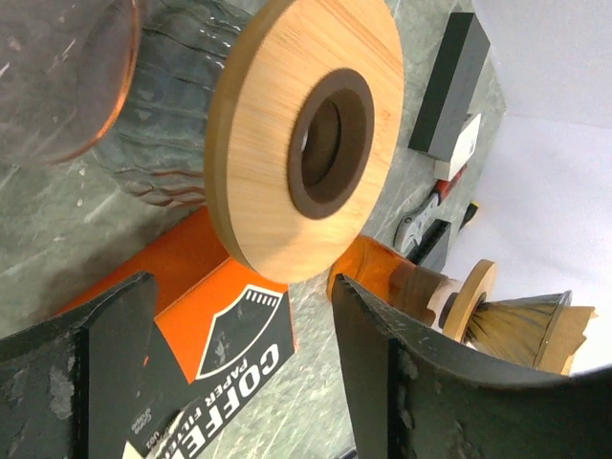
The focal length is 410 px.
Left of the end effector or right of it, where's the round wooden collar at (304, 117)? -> right
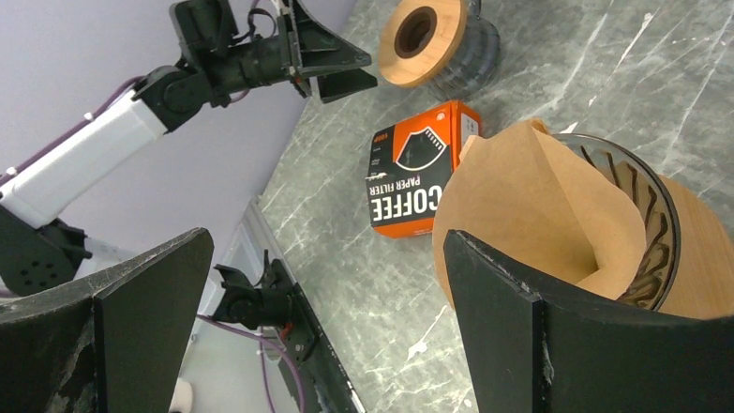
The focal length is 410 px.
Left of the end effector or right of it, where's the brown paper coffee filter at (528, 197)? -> right
